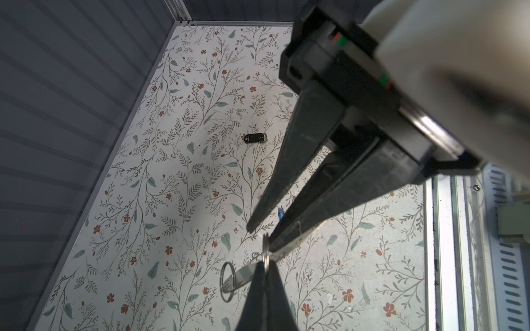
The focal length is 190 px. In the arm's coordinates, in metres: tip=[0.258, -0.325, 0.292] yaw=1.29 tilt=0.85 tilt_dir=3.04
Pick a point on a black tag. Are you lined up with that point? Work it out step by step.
Black tag: at (252, 138)
Going straight down, the gripper lands at: (292, 250)
Error right in the image ≈ -0.078 m
Error up in the image ≈ 0.224 m
Image right, in the arm's axes = (cos(yaw), sin(yaw)) = (cos(1.29), sin(1.29)) = (0.277, 0.961)
Image up, in the arm's axes = (-sin(yaw), cos(yaw)) = (-0.961, 0.277)
Move = error right × image right + error up × image up = -0.078 × (0.277, 0.961) + 0.224 × (-0.961, 0.277) = (-0.237, -0.013) m
Goal = tip + move = (0.258, -0.325) + (-0.237, -0.013) = (0.021, -0.338) m
Distance to move = √((-0.237)² + (-0.013)²) = 0.237 m
Lined up (within 0.02 m)? 0.237 ≥ 0.02, so no
